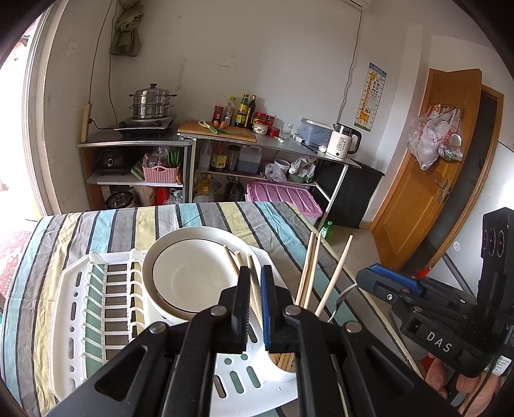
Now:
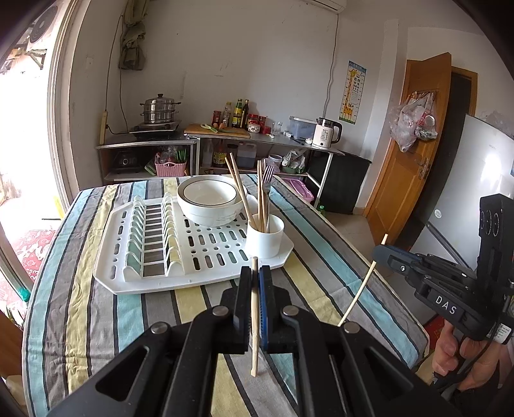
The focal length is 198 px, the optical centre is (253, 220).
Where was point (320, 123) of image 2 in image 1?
[338, 130]
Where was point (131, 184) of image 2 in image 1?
[94, 217]
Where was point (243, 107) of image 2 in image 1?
[249, 104]
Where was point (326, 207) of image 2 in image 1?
[333, 222]
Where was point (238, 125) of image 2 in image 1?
[242, 124]
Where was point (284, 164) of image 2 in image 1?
[292, 171]
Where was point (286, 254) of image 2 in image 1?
hidden
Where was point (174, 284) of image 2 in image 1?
out of view
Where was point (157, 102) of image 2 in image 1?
[149, 93]
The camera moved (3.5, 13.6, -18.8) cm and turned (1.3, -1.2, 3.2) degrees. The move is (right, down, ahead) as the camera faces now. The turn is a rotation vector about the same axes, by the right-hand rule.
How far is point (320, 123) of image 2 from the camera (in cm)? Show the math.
Same point in image 1: (338, 130)
Lens distortion: too large to triangulate
Depth: about 129.7 cm
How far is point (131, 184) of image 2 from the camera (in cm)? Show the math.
Same point in image 1: (94, 217)
Lens distortion: too large to triangulate
Depth: about 54.1 cm
